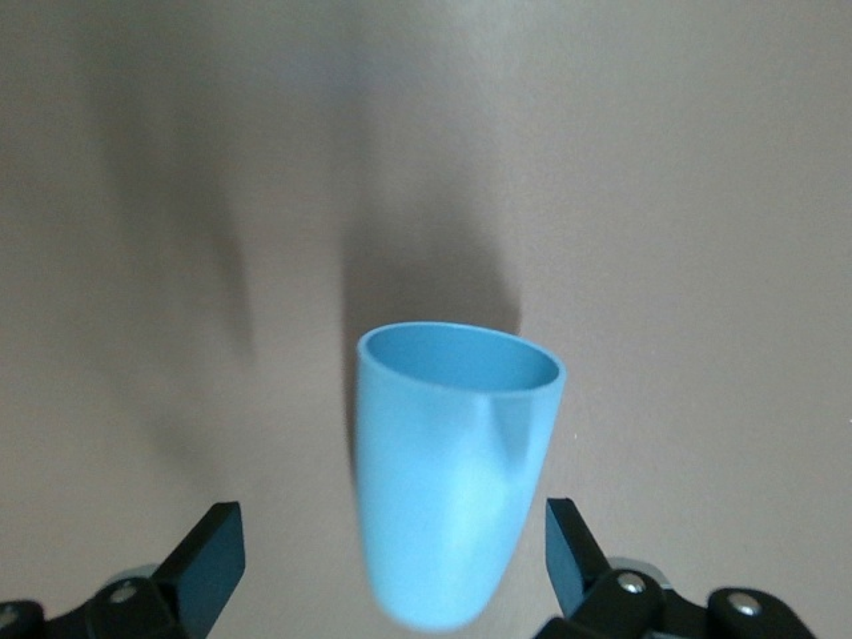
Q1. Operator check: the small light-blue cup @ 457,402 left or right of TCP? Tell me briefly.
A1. From what I can see, right.

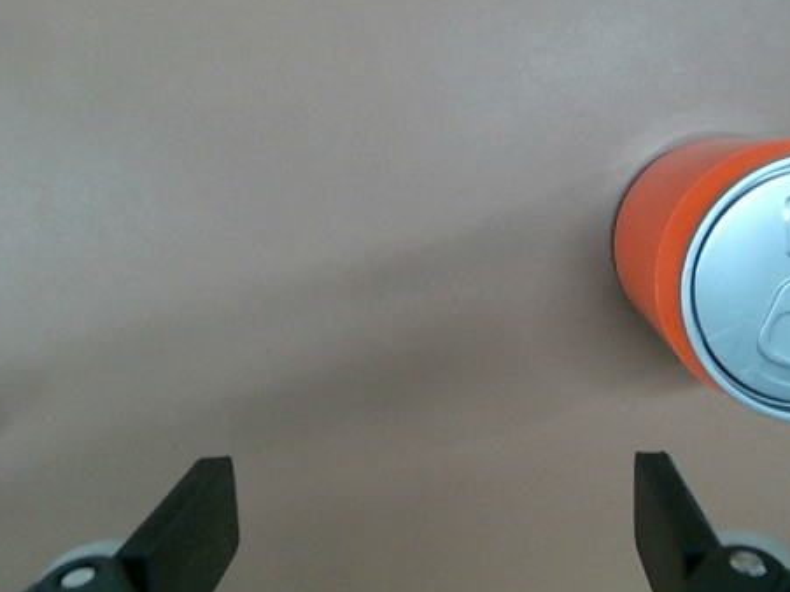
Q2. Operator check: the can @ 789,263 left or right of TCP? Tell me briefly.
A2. From what I can see, right.

